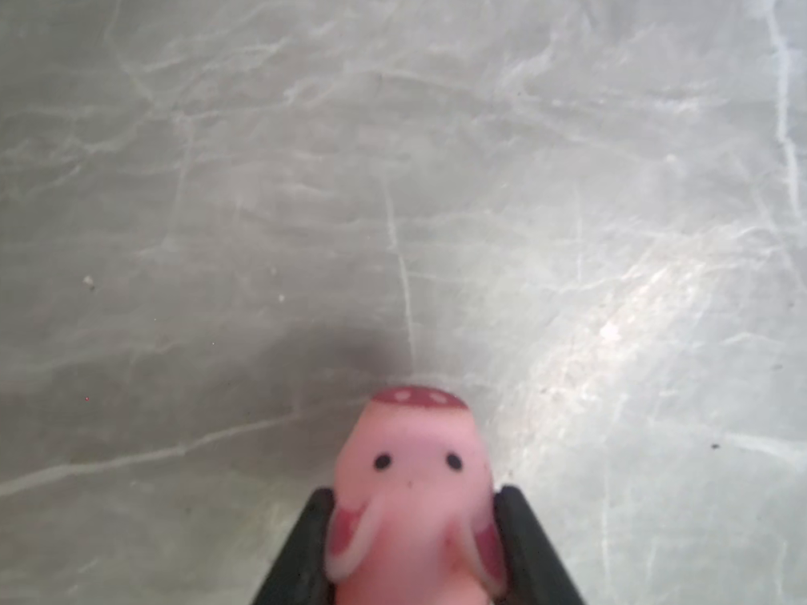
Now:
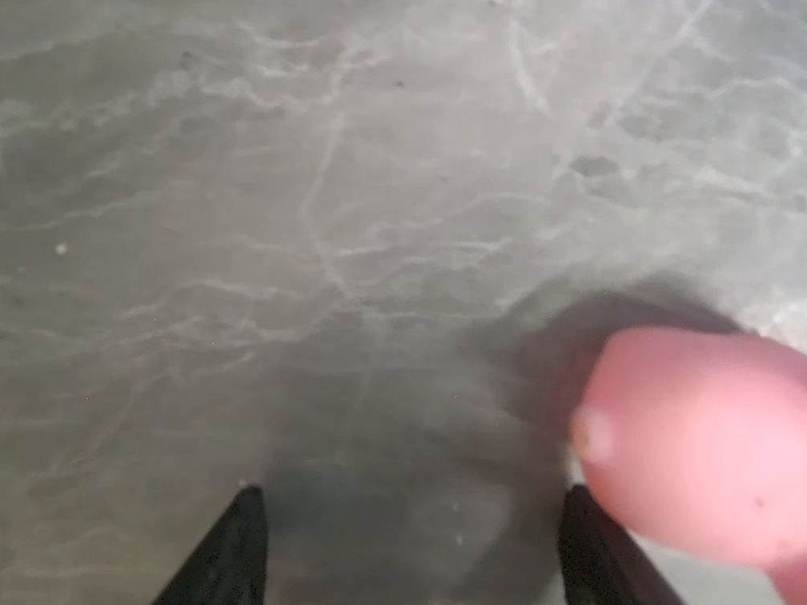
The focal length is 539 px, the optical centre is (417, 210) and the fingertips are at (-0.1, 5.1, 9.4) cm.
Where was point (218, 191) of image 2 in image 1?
[29, 29]
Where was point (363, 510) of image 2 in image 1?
[194, 290]
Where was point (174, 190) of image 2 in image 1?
out of view
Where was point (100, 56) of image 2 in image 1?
out of view
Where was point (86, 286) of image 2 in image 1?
out of view
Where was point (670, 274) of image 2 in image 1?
[420, 54]
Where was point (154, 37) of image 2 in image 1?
out of view
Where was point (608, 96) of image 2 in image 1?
out of view
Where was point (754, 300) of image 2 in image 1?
[489, 65]
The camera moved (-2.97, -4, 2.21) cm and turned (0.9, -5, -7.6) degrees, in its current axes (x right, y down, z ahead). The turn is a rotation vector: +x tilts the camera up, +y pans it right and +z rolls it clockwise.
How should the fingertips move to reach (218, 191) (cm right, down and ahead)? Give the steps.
In image 1: (29, 29)
Lens distortion: small
With the camera's turn undone = (29, 29) rotated by (-0.9, 5, 7.6) degrees = (123, 4)
Disparity in y = 4 - 191 = -187 px
Pixels from centre = 4 - 210 = -206 px
Depth = (focal length * move down - pixels from centre * move ahead) / disparity = (539 * (-4) - (-206) * 2.21) / (-187) = (-2156 - (-455.26)) / (-187) = -1700.74 / (-187) = 9.1 cm
Right of the camera = (x - centre x) * depth / focal length = (218 - 417) * 9.1 / 539 = -3.4 cm
Down from the camera = (y - centre y) * depth / focal length = (191 - 210) * 9.1 / 539 = -0.3 cm
From the fingertips = (right, down, depth) - fingertips = (-3.4, -0.3, 9.1) - (-0.1, 5.1, 9.4) = (-3.3, -5.4, -0.3) cm
Between the fingers? no
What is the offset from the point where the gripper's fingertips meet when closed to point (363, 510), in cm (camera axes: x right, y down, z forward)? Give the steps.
In image 1: (194, 290)
Lens distortion: small
With the camera's turn undone = (194, 290) rotated by (-0.9, 5, 7.6) degrees = (238, 270)
Disparity in y = 270 - 510 = -240 px
Pixels from centre = 270 - 210 = 60 px
Depth = (focal length * move down - pixels from centre * move ahead) / disparity = (539 * (-4) - 60 * 2.21) / (-240) = (-2156 - 132.6) / (-240) = -2288.6 / (-240) = 9.5 cm
Right of the camera ≈ -1.0 cm
Down from the camera ≈ 5.0 cm
From the fingertips = (right, down, depth) - fingertips = (-1.0, 5.0, 9.5) - (-0.1, 5.1, 9.4) = (-0.9, -0.1, 0.1) cm
Between the fingers? yes
